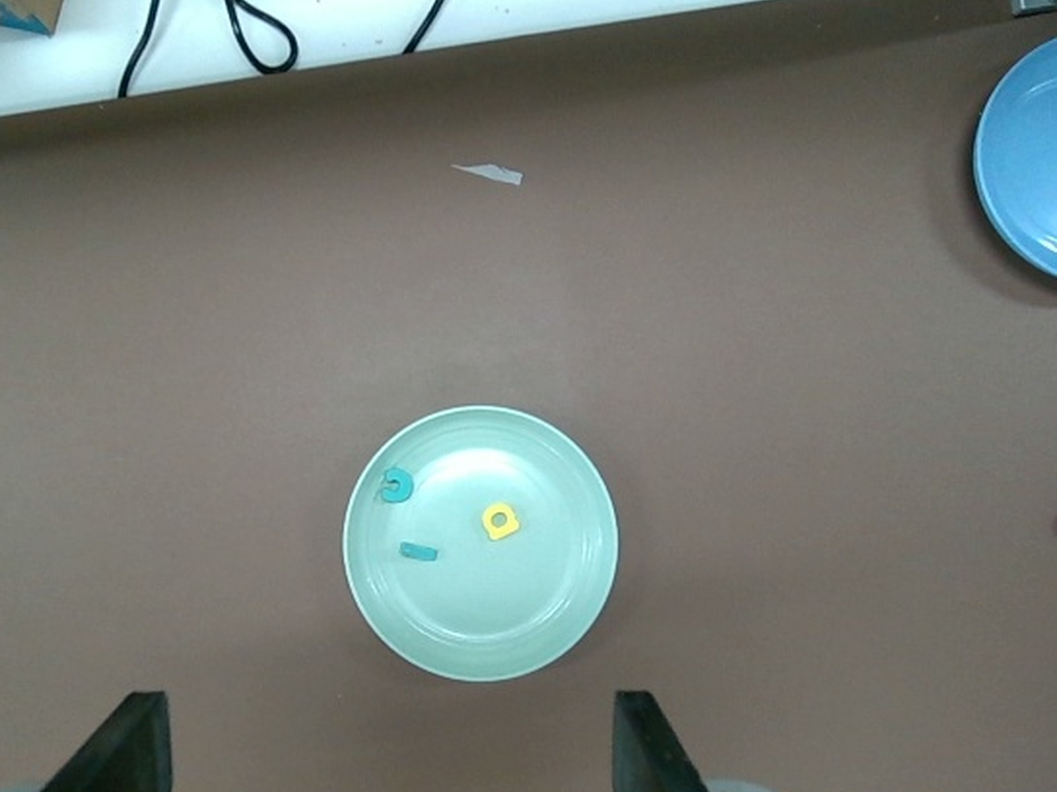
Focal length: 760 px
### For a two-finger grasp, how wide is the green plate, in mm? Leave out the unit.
196

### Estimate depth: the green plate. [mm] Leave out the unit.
558

